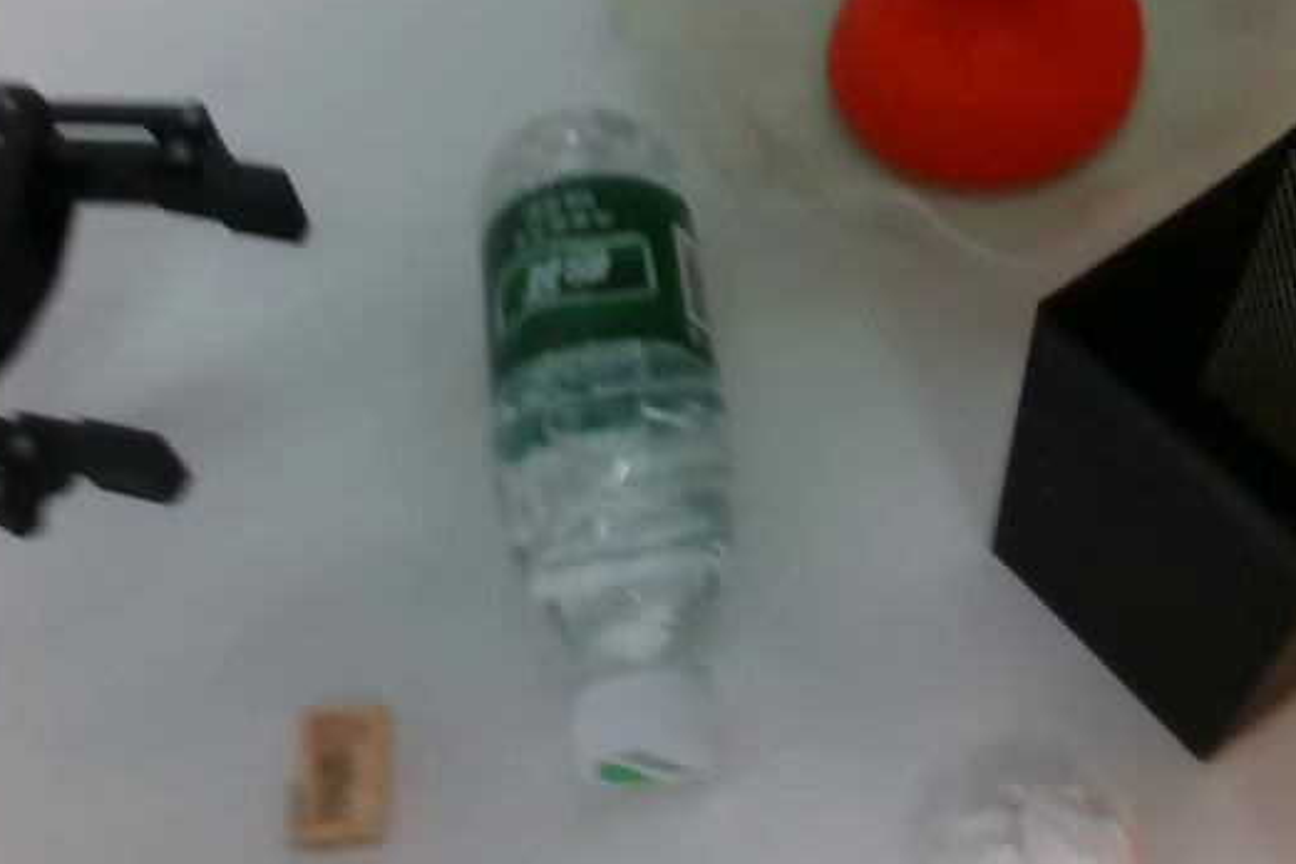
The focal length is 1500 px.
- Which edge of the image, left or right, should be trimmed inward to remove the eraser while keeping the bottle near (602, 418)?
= left
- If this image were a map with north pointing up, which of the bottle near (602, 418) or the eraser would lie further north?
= the bottle
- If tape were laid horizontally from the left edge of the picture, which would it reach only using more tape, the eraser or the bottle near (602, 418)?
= the bottle
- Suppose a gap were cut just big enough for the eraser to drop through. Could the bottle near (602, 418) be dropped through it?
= no
